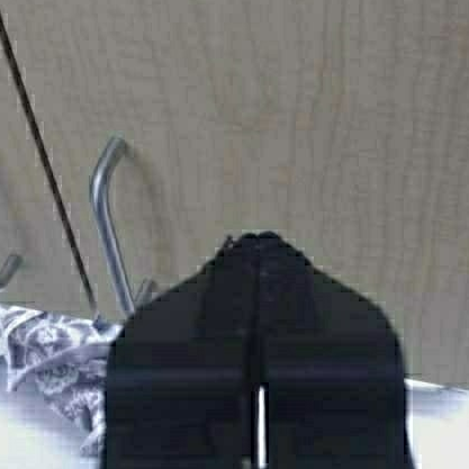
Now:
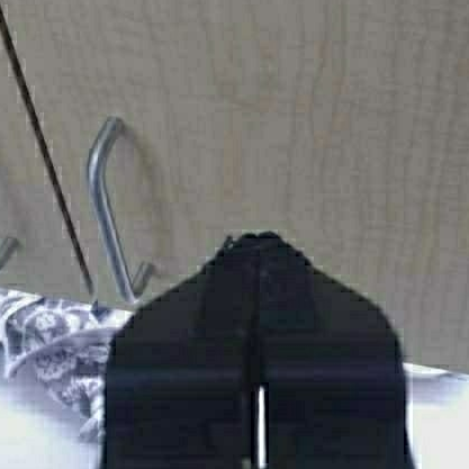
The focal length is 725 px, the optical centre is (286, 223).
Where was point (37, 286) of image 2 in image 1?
[40, 303]
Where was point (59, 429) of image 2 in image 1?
[60, 445]
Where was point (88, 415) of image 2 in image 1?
[89, 429]
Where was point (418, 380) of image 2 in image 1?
[419, 392]
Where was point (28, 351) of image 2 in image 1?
[30, 365]
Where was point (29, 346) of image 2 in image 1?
[31, 360]
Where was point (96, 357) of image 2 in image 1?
[97, 370]
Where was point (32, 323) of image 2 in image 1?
[34, 337]
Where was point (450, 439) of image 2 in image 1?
[451, 452]
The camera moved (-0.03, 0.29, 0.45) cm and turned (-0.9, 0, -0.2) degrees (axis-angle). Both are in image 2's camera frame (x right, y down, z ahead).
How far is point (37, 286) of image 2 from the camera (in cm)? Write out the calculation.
Same point in image 1: (40, 303)
Lens distortion: small
With the camera's turn undone = (40, 303) rotated by (0.9, 0, 0.2) degrees = (40, 291)
Shift in y = 291 − 286 = 5 px, too small to triangulate
Estimated depth ≈ 40.6 cm
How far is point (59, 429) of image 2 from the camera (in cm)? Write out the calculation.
Same point in image 1: (60, 445)
Lens distortion: small
With the camera's turn undone = (60, 445) rotated by (0.9, 0, 0.2) degrees = (60, 432)
Shift in y = 432 − 429 = 3 px, too small to triangulate
Estimated depth ≈ 66.7 cm
